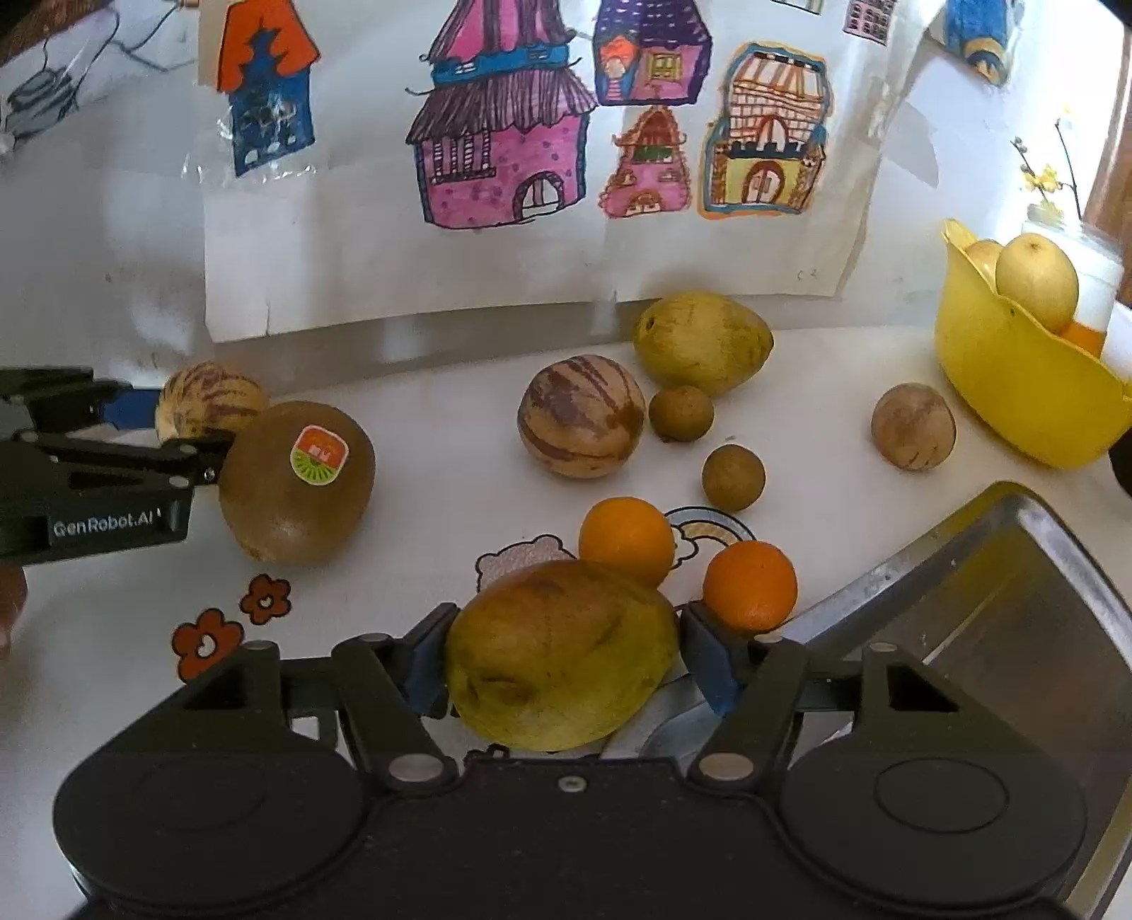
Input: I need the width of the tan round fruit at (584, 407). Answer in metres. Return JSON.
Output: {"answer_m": 0.047}
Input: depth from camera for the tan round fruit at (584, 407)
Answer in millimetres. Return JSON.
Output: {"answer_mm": 191}
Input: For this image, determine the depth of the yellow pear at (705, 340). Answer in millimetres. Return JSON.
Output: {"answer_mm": 233}
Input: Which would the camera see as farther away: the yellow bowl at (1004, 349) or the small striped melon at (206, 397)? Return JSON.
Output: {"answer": "yellow bowl"}
